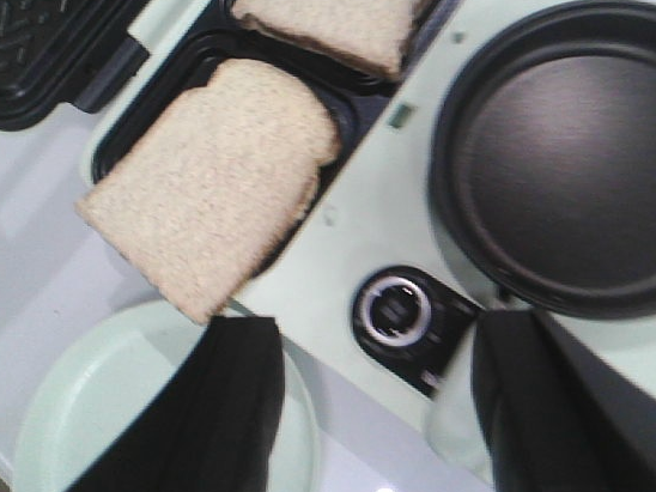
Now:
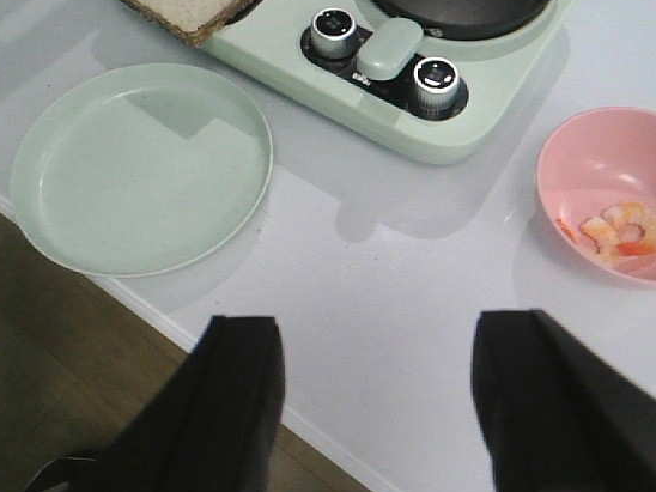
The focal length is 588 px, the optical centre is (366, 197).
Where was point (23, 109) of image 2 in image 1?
[33, 342]
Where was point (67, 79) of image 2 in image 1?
[78, 296]
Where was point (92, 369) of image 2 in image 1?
hidden
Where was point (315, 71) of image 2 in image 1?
[370, 366]
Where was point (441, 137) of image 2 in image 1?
out of view
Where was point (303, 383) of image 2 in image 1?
out of view
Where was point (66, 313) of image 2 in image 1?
hidden
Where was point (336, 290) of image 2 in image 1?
out of view
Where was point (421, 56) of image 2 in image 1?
hidden
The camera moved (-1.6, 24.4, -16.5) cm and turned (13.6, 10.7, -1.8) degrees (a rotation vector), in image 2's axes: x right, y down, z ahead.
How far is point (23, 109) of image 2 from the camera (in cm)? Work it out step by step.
Match in image 1: (33, 342)
Lens distortion: small
With the camera's turn undone = (33, 342) rotated by (-13.6, -10.7, 1.8) degrees = (-186, 523)
Shift in y = 523 - 109 = 414 px
Pixels from centre = 523 - 197 = 326 px
Depth = (focal length · move down - pixels from centre · move ahead) / shift = (588 · 24.4 - 326 · (-16.5)) / 414 = (14347.2 - (-5379)) / 414 = 19726.2 / 414 = 47.6 cm
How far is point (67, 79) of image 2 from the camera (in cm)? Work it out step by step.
Match in image 1: (78, 296)
Lens distortion: small
With the camera's turn undone = (78, 296) rotated by (-13.6, -10.7, 1.8) degrees = (-111, 459)
Shift in y = 459 - 79 = 380 px
Pixels from centre = 459 - 197 = 262 px
Depth = (focal length · move down - pixels from centre · move ahead) / shift = (588 · 24.4 - 262 · (-16.5)) / 380 = (14347.2 - (-4323)) / 380 = 18670.2 / 380 = 49.1 cm
